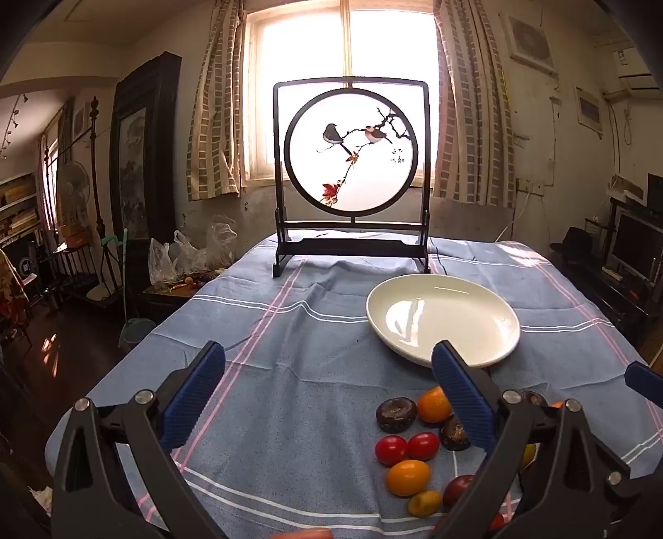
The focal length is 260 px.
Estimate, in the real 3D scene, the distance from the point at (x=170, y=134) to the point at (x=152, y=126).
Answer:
15.4 cm
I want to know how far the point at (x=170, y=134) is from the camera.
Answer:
118.5 cm
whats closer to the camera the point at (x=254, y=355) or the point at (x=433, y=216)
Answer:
The point at (x=254, y=355)
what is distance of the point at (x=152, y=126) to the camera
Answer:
103.8 cm
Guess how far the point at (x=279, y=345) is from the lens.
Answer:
33.0 cm
